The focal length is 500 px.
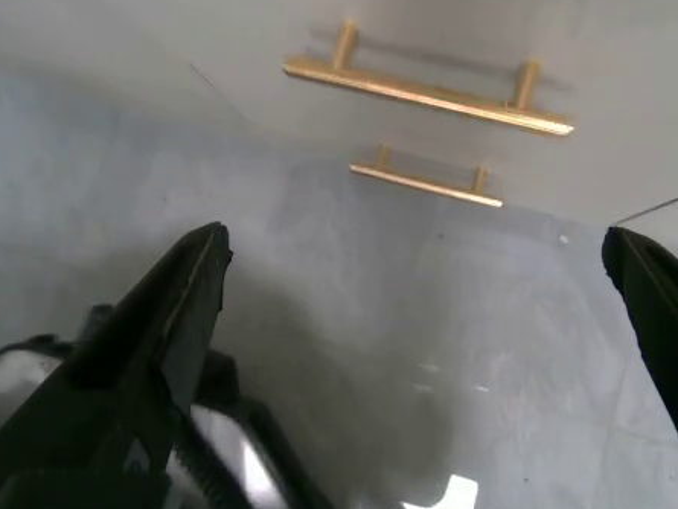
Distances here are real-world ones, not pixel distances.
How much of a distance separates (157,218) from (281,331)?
0.764 ft

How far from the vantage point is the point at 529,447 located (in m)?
0.614

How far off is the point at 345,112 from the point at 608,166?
0.597 ft

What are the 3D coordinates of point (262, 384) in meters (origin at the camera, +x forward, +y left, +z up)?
(0.685, 0.101, -0.176)

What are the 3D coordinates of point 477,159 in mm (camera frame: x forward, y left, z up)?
(374, -106, 73)

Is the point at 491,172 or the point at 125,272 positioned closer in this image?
the point at 491,172

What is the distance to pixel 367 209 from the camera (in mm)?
657

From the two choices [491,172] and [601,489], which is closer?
[491,172]

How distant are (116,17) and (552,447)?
2.076ft

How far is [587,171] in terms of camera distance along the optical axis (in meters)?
0.330

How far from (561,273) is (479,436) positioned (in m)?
0.234

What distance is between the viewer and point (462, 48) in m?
0.219

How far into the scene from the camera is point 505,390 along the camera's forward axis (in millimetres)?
620

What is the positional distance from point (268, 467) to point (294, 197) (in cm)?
33.4

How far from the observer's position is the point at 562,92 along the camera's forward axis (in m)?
0.230

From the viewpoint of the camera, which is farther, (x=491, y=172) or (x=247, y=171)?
(x=247, y=171)

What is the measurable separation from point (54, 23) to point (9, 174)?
484 millimetres

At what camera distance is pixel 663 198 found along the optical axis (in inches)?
13.29

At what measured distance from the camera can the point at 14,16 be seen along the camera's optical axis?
0.382 meters

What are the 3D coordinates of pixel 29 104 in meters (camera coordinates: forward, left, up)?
(0.758, 0.444, 0.217)

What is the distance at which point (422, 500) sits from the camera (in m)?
0.645
